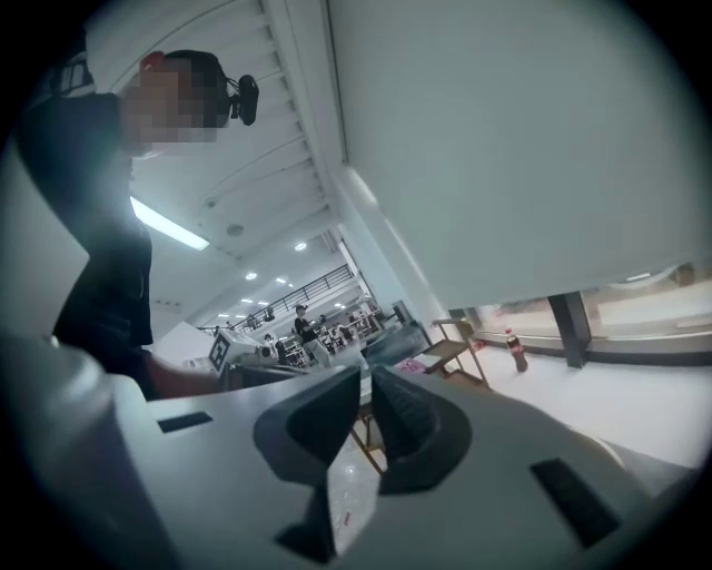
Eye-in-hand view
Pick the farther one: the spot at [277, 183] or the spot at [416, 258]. the spot at [277, 183]
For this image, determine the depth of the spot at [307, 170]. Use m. 1.82 meters
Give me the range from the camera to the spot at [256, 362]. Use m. 0.24 meters
